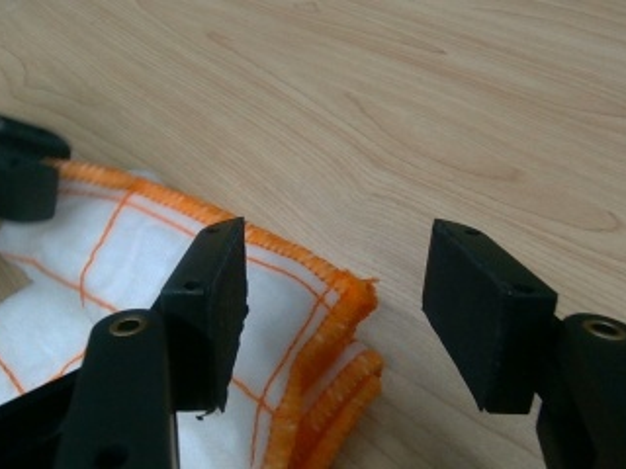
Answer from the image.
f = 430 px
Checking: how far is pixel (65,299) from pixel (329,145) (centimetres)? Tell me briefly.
About 13.8 centimeters apart.
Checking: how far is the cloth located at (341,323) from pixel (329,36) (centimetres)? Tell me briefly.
About 19.3 centimeters apart.
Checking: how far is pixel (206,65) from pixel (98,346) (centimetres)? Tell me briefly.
About 23.6 centimeters apart.
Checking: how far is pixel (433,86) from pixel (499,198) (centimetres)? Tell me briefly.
About 7.7 centimeters apart.
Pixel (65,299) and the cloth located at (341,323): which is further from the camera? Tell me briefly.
It's pixel (65,299).
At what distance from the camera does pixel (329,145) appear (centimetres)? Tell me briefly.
Estimated at 21.2 centimeters.
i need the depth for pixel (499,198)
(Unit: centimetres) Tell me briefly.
Maybe 18.5 centimeters.
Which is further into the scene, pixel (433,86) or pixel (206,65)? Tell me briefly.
Pixel (206,65), I'd say.
